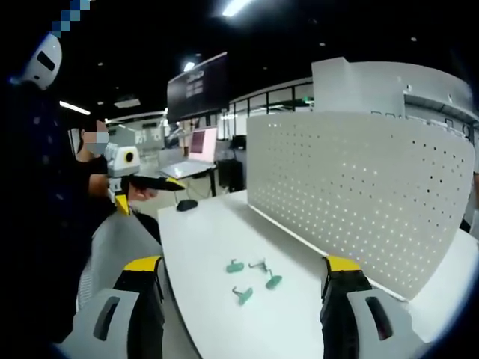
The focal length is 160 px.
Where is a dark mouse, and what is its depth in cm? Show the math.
Location: (186, 205)
Opposite edges: (177, 205), (197, 205)
Span in pixels = 197 - 177 = 20 px
True span ≈ 8.6 cm
Depth = focal length × true span / span in pixels = 160 × 8.6 / 20 = 68.8 cm
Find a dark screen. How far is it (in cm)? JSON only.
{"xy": [197, 88], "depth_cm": 76.4}
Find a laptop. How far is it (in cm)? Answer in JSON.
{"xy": [197, 153], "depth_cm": 103.7}
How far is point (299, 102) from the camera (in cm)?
358.5
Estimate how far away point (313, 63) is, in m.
2.148
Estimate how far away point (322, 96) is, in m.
2.283
